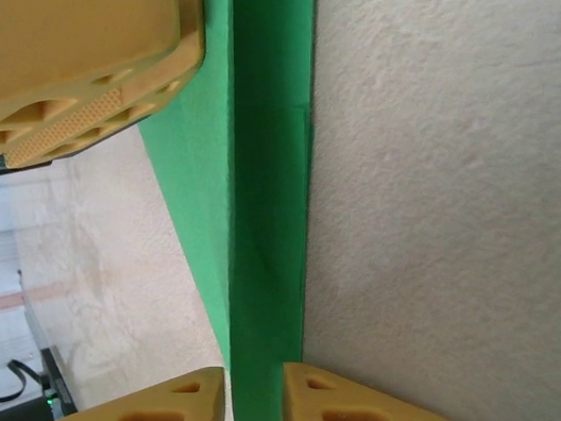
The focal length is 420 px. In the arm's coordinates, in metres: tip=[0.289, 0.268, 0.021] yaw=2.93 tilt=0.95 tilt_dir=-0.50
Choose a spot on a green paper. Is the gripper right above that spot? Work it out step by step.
Green paper: pixel (230, 145)
Spot straight below the gripper: (271, 376)
Gap right in the image ≈ -0.009 m
Gap up in the image ≈ 0.052 m
Image right, in the arm's axes = (cos(yaw), sin(yaw)) = (cos(2.93), sin(2.93)) = (-0.978, 0.210)
Image up, in the arm's axes = (-sin(yaw), cos(yaw)) = (-0.210, -0.978)
Move = gap right × image right + gap up × image up = -0.009 × (-0.978, 0.210) + 0.052 × (-0.210, -0.978) = (-0.002, -0.053) m
New position = tip + move = (0.289, 0.268) + (-0.002, -0.053) = (0.287, 0.215) m
Distance to move = √((-0.002)² + (-0.053)²) = 0.053 m
Lined up (within 0.02 m)? 0.053 ≥ 0.02, so no
